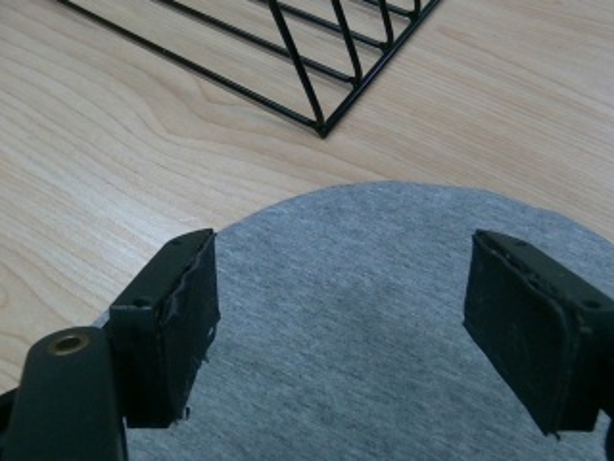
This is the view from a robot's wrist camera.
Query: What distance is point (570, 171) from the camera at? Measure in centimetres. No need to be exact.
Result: 18 centimetres
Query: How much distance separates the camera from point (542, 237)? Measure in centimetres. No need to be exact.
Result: 15 centimetres
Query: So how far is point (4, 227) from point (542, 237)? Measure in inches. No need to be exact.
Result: 8 inches
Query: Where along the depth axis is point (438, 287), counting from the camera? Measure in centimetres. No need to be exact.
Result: 15 centimetres
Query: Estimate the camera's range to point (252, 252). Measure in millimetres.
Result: 149 millimetres
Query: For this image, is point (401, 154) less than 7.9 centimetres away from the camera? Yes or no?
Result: no
